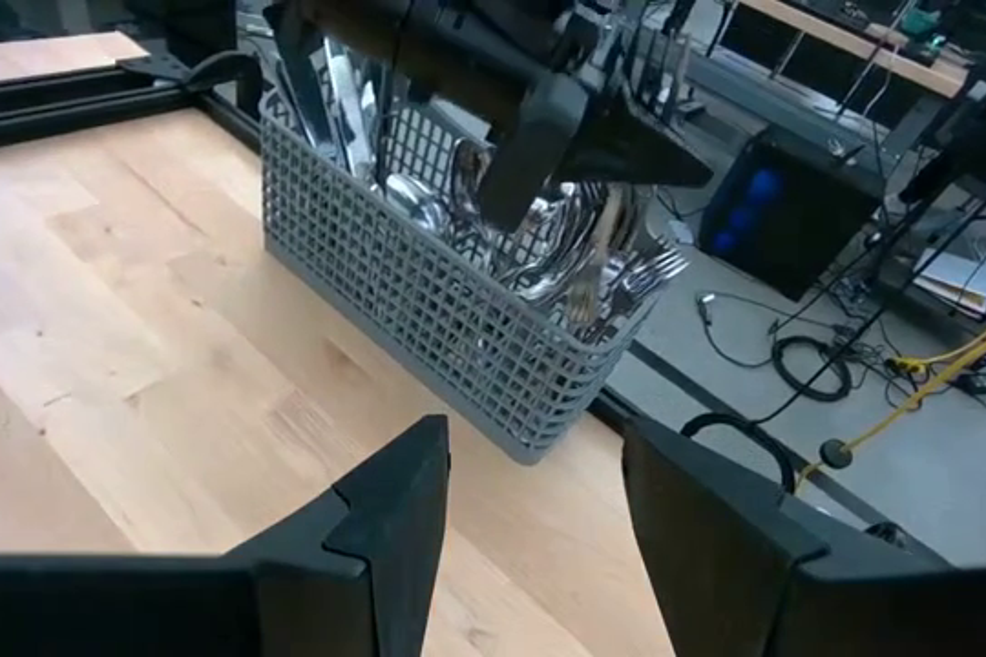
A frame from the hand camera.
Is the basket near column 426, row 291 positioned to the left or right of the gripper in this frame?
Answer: left
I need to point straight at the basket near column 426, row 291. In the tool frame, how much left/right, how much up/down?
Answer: left: 5.0 cm / down: 6.2 cm
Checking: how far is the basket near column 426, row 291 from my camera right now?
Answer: ~40.9 cm
